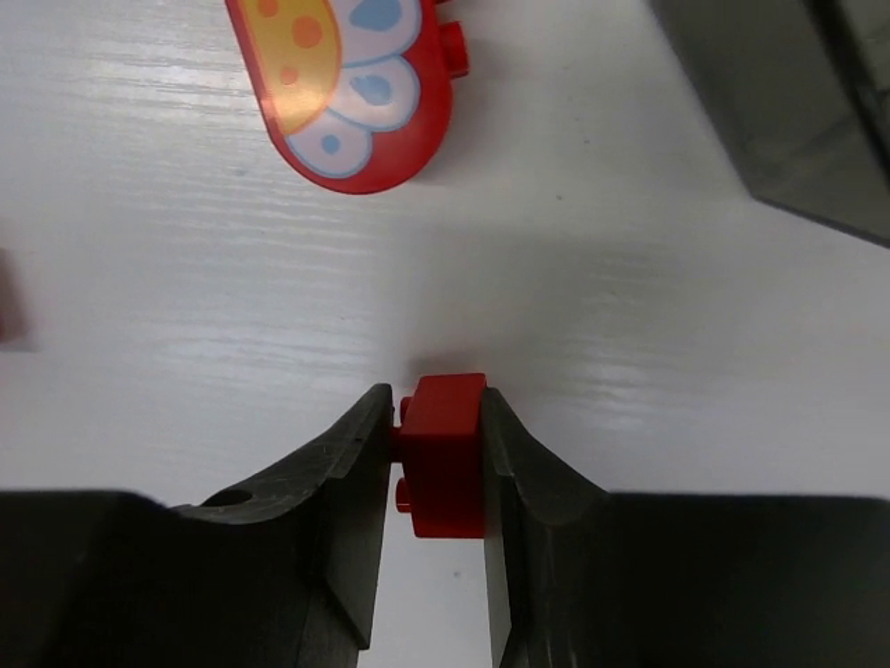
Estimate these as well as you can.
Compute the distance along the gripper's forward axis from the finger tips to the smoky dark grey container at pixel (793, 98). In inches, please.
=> Roughly 0.3in ahead of the tips.
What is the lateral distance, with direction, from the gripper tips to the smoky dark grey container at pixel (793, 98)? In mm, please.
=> Estimate: 63mm to the right.
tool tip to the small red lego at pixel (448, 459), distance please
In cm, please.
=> roughly 2.5cm
